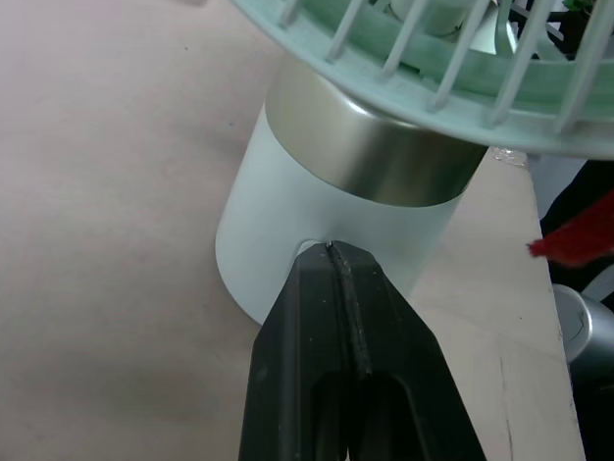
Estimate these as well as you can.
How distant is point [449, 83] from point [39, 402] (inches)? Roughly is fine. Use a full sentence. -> Taking depth into account, point [39, 402] and point [449, 83] are 5 in apart.
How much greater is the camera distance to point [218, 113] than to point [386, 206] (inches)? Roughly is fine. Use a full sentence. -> The offset in depth of point [218, 113] relative to point [386, 206] is 4 in.
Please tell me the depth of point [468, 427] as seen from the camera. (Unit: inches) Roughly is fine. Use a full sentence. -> From the viewpoint of this photo, point [468, 427] is 2 in away.
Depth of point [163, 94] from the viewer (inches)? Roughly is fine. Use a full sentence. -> Relative to the camera, point [163, 94] sits at a depth of 8 in.
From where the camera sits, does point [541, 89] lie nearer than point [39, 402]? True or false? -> True.
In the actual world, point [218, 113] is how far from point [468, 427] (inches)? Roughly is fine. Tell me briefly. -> The Euclidean distance from point [218, 113] to point [468, 427] measures 7 in.
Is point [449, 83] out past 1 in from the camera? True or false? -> True.
